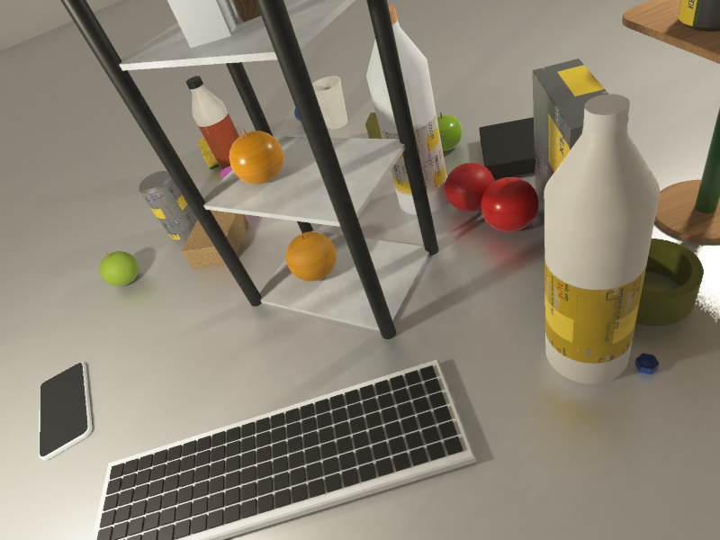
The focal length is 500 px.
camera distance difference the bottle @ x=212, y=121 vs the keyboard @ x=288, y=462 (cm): 44
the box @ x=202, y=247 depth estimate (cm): 85
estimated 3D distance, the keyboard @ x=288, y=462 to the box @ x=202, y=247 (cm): 43
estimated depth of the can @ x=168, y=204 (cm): 91
